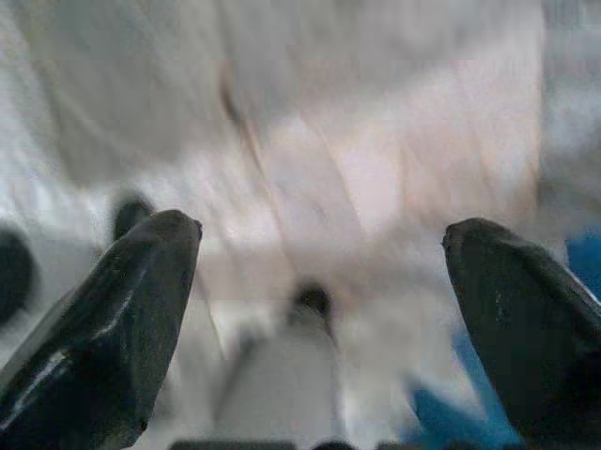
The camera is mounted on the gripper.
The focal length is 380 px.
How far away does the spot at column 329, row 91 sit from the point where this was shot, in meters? 0.595
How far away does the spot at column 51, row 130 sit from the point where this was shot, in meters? 0.622
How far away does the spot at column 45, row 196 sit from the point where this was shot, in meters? 0.624
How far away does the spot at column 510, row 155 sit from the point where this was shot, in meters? 0.593
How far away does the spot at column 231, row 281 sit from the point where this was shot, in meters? 0.617
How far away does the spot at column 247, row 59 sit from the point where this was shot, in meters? 0.600
